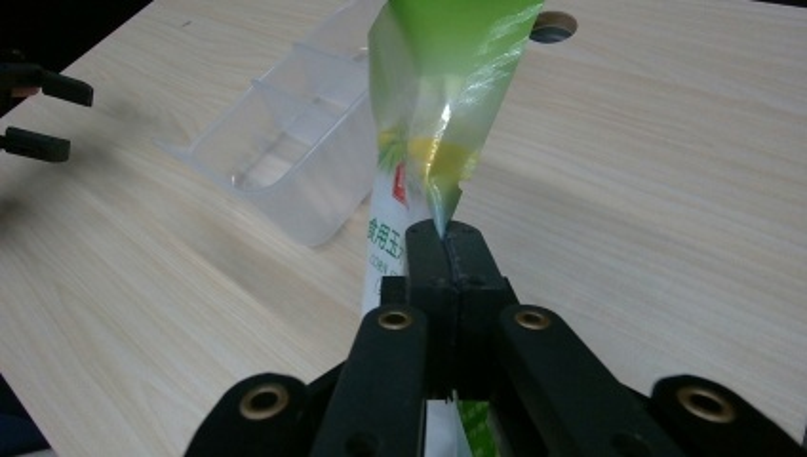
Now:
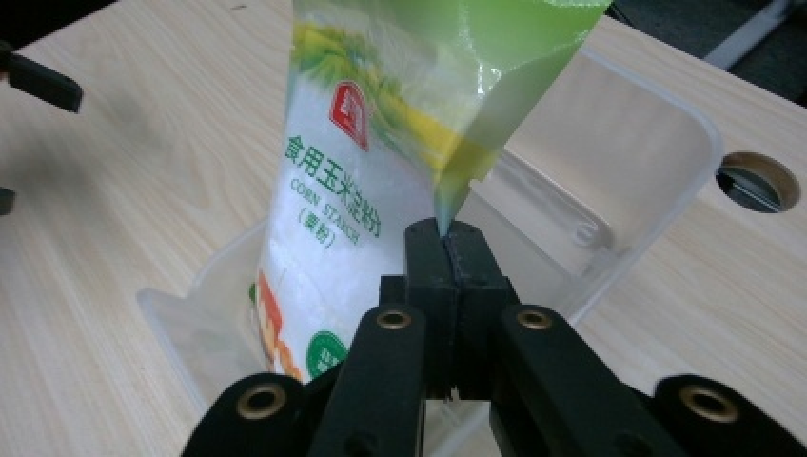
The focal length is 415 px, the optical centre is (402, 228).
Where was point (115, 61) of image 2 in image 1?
[105, 81]
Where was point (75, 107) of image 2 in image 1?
[89, 102]
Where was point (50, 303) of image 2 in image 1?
[99, 225]
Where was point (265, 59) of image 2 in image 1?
[212, 50]
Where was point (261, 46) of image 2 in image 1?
[207, 43]
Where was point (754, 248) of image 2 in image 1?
[549, 62]
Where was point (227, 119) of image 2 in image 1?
[193, 91]
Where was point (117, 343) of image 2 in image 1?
[148, 231]
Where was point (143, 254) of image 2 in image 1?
[154, 181]
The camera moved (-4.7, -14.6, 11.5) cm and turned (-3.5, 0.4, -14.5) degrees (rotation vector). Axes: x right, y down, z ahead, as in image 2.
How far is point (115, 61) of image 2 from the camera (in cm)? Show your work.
Same point in image 1: (105, 81)
Lens distortion: small
Corrected for the turn = (105, 81) rotated by (3.5, -0.4, 14.5) degrees = (143, -22)
Shift in y = -22 - 61 = -83 px
Pixels from centre = -22 - 228 = -250 px
Depth = (focal length × move down - pixels from centre × move ahead) / shift = (415 × (-14.6) - (-250) × 11.5) / (-83) = (-6059 - (-2875)) / (-83) = -3184 / (-83) = 38.4 cm
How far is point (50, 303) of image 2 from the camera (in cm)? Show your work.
Same point in image 1: (99, 225)
Lens distortion: small
Corrected for the turn = (99, 225) rotated by (3.5, -0.4, 14.5) degrees = (106, 123)
Shift in y = 123 - 303 = -180 px
Pixels from centre = 123 - 228 = -105 px
Depth = (focal length × move down - pixels from centre × move ahead) / shift = (415 × (-14.6) - (-105) × 11.5) / (-180) = (-6059 - (-1207.5)) / (-180) = -4851.5 / (-180) = 27.0 cm
